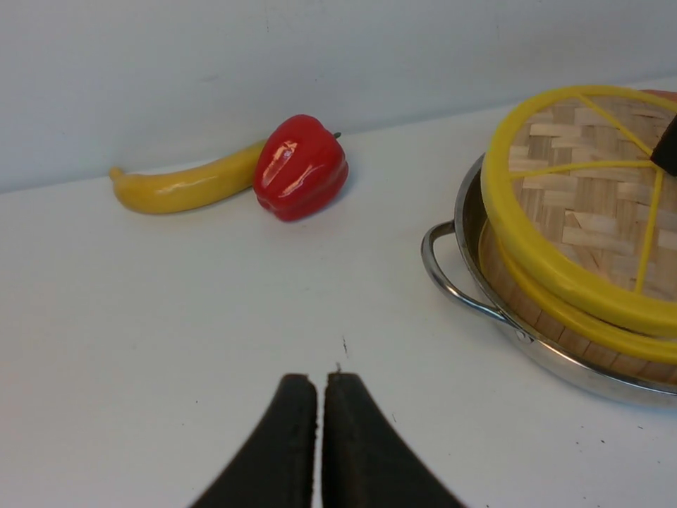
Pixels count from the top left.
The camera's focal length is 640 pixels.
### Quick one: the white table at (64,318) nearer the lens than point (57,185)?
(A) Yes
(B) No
A

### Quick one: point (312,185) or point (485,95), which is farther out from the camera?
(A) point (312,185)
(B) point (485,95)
B

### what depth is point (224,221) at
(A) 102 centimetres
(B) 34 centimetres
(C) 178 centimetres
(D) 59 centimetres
D

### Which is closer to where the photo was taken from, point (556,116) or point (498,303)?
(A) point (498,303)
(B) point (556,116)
A

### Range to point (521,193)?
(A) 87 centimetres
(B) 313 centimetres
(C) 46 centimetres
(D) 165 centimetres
C

